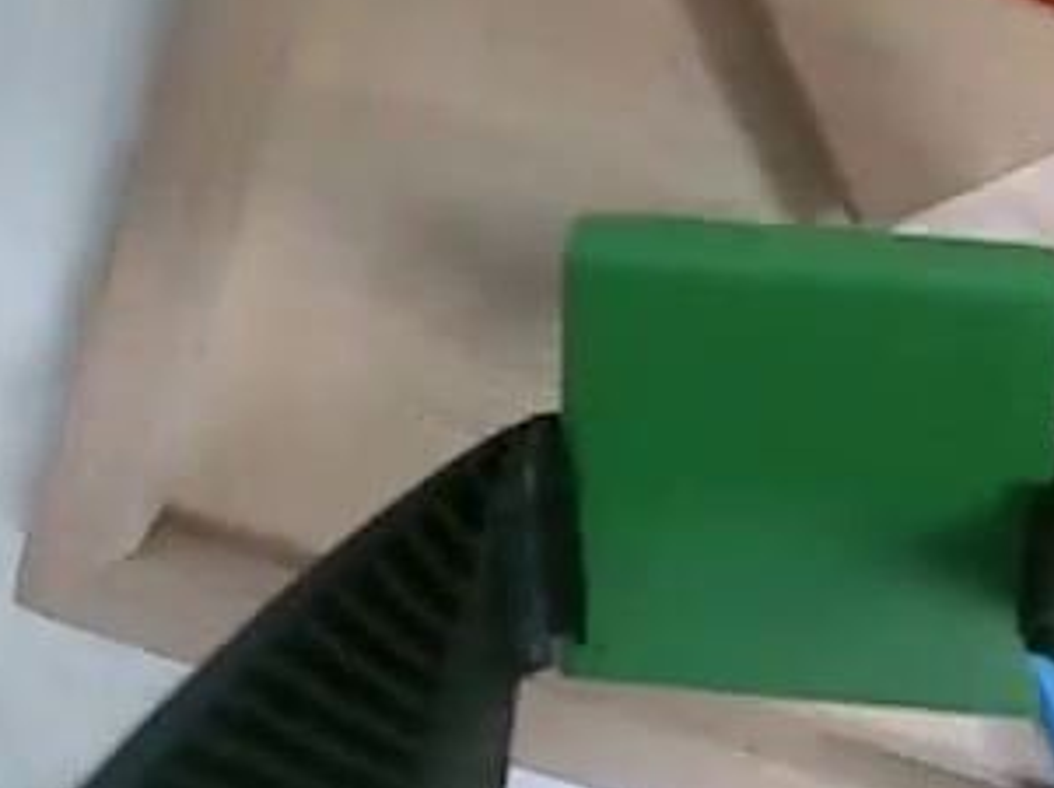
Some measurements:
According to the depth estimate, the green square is 4.8 inches from the camera.
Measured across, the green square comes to 1.5 inches.
